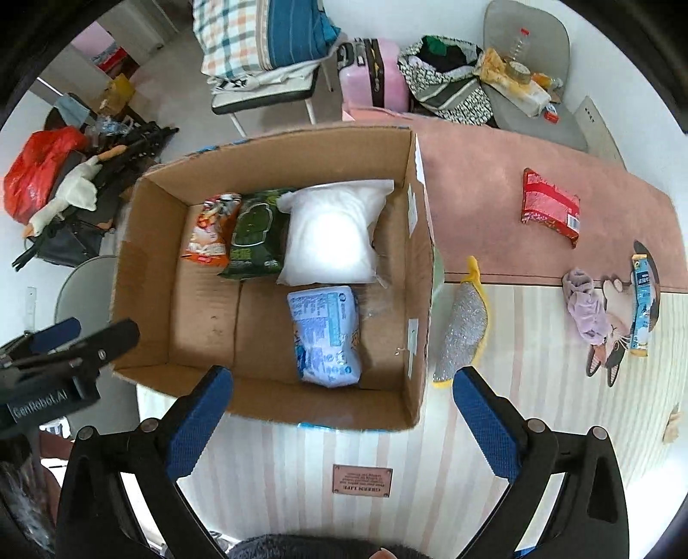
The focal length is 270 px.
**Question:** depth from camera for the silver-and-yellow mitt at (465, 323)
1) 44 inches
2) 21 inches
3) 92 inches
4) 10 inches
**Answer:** 4)

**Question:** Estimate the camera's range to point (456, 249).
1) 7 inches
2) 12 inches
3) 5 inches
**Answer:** 2)

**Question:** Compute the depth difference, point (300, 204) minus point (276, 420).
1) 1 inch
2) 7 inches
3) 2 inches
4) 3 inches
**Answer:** 4)

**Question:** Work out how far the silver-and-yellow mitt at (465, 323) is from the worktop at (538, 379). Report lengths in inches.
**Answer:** 6 inches

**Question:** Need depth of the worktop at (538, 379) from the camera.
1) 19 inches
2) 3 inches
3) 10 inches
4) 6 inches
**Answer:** 3)

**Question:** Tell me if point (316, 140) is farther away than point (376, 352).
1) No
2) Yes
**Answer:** 1)

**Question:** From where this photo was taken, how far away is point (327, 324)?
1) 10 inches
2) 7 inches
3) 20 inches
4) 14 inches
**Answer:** 1)

